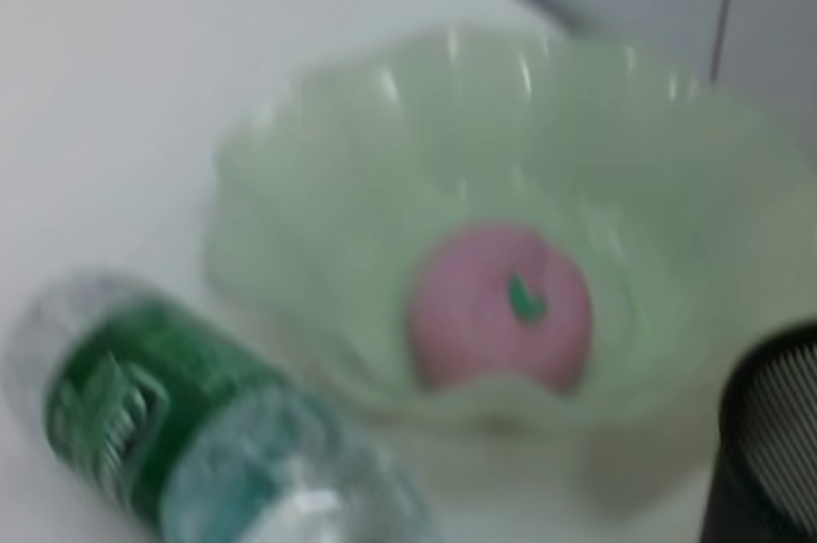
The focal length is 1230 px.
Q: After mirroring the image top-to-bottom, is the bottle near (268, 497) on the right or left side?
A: left
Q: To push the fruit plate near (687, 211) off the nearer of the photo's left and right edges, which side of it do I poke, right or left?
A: left
